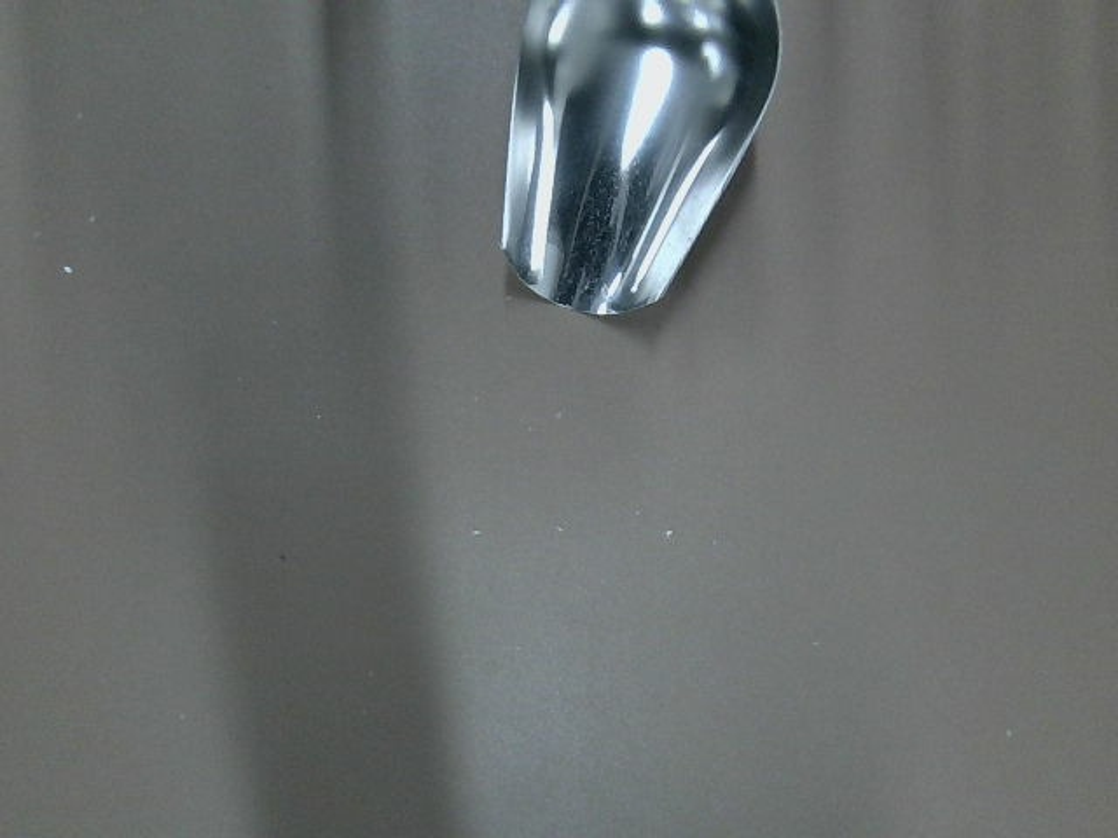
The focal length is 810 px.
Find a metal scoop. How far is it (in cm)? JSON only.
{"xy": [641, 95], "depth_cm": 31.3}
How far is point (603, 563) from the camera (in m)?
0.349
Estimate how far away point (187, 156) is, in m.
0.333
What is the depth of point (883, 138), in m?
0.342
